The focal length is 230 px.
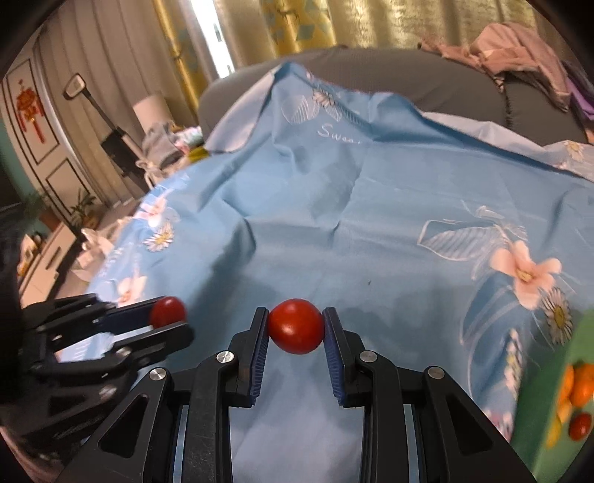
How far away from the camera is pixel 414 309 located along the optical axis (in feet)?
0.571

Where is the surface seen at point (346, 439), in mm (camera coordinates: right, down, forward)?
(36, 132, 122)

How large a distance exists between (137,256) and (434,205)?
42.1 centimetres

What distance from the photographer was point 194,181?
409mm

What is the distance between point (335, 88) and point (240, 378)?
1.391 feet

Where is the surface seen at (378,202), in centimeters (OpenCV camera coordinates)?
(9.6, -6.1, 24.9)

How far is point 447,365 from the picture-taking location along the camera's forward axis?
5.34 inches

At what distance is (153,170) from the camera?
53.5cm

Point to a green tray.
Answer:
(538,427)

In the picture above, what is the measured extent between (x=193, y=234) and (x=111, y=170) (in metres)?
1.858

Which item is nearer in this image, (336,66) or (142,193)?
(336,66)

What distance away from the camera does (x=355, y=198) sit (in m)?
0.261

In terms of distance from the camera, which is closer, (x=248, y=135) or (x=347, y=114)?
(x=347, y=114)

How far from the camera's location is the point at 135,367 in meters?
0.087

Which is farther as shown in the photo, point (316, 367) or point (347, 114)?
point (347, 114)

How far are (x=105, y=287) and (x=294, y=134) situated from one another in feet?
1.463

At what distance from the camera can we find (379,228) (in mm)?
208

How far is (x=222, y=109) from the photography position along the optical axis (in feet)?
1.547
